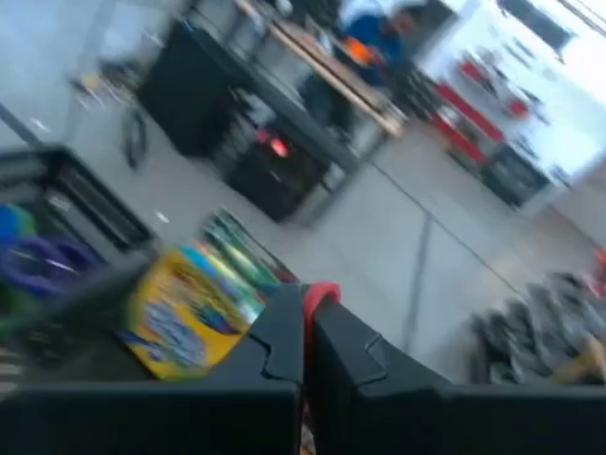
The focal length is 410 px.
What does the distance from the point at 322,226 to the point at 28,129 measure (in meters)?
1.811

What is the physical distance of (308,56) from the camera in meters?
2.452

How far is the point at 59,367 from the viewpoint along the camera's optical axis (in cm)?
24.0

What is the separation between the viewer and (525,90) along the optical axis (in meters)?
4.175

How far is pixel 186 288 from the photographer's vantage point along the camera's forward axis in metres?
0.243

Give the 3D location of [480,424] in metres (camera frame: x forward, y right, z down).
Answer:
(0.035, 0.015, 0.016)

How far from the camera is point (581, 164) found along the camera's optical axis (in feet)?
13.828

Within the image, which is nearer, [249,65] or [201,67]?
[201,67]

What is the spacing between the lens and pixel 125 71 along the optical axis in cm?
267.9

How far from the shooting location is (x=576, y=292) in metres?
2.520

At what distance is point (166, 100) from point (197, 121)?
0.917 feet

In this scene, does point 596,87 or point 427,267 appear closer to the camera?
point 427,267

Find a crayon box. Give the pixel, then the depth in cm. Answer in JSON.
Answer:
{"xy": [197, 303], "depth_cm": 24.5}

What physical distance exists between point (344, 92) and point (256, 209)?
84.7 cm

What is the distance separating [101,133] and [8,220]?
216.9 cm

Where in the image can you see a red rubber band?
(322, 295)

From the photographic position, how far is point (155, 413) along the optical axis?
32 mm

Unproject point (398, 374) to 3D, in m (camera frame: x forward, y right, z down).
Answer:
(0.062, 0.014, 0.022)
